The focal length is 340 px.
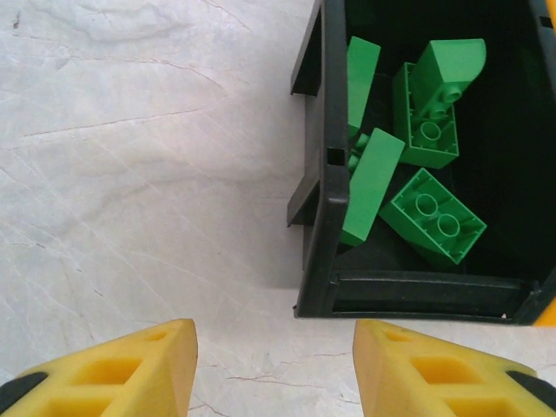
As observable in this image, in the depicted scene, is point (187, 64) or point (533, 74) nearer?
point (533, 74)

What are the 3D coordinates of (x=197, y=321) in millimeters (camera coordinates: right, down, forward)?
(-38, 57, 174)

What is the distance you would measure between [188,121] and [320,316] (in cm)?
13.8

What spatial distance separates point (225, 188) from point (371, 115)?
0.11 metres

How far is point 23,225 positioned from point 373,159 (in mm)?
186

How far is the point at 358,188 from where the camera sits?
0.17 meters

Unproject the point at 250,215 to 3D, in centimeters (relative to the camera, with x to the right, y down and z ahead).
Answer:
(-1.3, 0.3, 19.7)

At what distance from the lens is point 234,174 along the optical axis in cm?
20.3

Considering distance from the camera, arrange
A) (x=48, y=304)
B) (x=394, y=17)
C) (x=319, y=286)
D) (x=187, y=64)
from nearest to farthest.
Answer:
(x=319, y=286)
(x=48, y=304)
(x=394, y=17)
(x=187, y=64)

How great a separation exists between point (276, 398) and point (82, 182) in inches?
6.05

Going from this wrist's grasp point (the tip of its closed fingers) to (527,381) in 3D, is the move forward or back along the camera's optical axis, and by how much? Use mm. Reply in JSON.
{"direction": "back", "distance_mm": 33}

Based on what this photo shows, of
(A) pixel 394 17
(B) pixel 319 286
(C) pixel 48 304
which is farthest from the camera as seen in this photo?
(A) pixel 394 17

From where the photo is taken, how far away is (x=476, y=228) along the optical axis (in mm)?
186

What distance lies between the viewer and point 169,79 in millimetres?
217

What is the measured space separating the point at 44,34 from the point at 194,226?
0.16 metres

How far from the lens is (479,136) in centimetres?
19.9

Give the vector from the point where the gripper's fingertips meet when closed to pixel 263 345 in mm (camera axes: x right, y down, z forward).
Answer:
(-6, 35, 82)

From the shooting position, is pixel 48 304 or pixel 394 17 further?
pixel 394 17

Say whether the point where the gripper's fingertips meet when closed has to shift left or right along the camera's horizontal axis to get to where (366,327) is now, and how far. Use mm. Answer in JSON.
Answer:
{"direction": "right", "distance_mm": 22}

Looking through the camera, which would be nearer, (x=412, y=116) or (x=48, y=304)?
(x=48, y=304)

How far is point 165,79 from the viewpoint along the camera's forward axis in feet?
0.71

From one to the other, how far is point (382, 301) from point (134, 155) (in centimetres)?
15.5

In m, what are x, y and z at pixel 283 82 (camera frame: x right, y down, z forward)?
(0.007, -0.086, 0.230)

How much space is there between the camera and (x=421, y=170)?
0.19m

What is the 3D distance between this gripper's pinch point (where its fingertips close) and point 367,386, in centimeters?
2.6

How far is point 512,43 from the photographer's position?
0.18 m

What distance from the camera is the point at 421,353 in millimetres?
70
